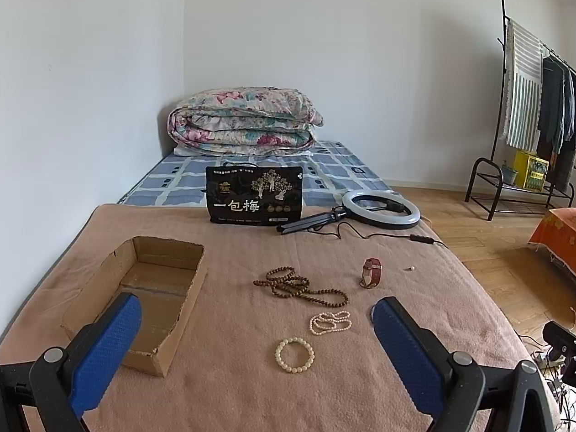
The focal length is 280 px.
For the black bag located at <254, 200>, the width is 14.8 centimeters.
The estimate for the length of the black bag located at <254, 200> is 24.0 centimeters.
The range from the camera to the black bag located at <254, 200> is 68.9 centimeters.
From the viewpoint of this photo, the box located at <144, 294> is 46.8 centimeters away.
